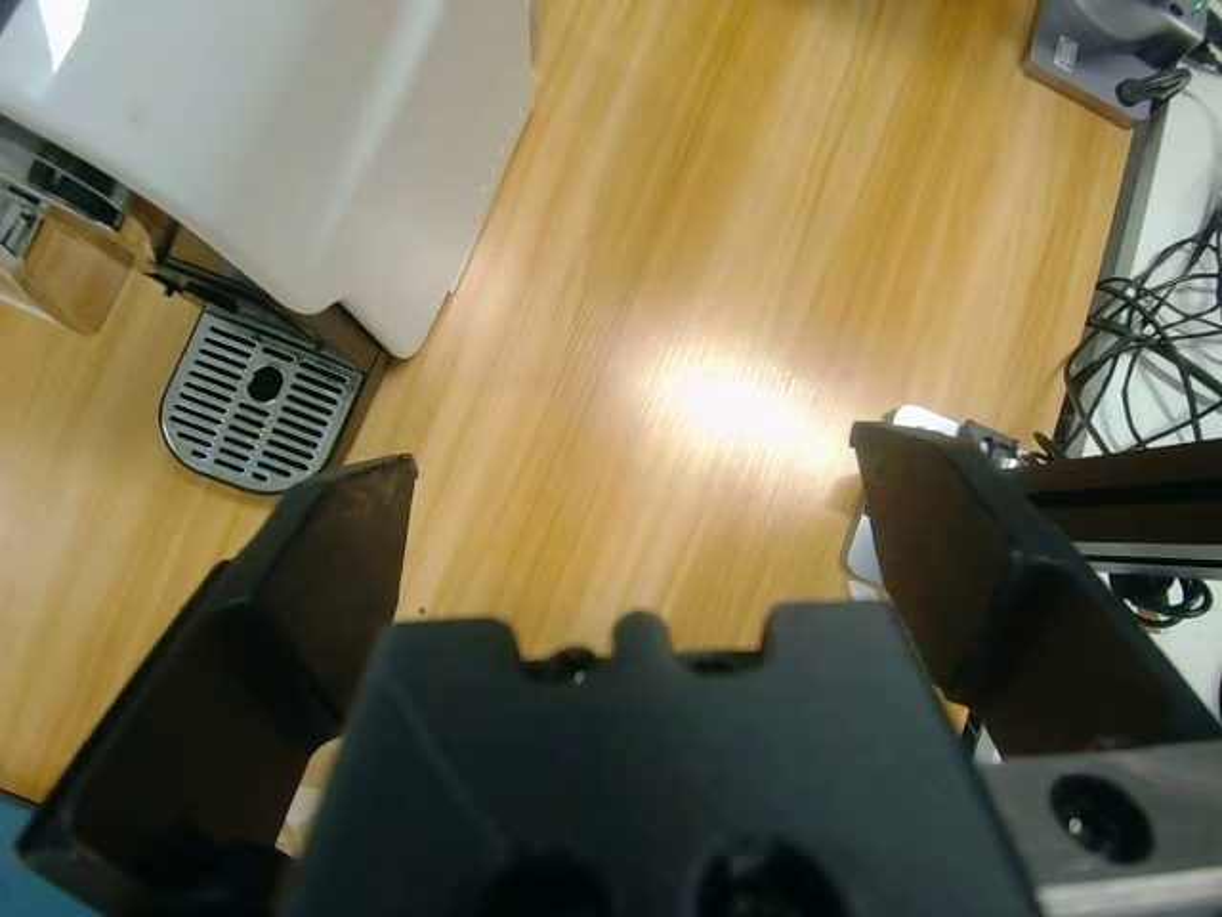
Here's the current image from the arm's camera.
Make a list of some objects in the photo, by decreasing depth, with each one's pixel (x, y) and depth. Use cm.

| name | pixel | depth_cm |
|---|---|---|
| gray metal device | [1087, 50] | 37.2 |
| black cable | [1159, 86] | 37.0 |
| black cable | [1146, 318] | 36.7 |
| white coffee machine | [319, 176] | 17.4 |

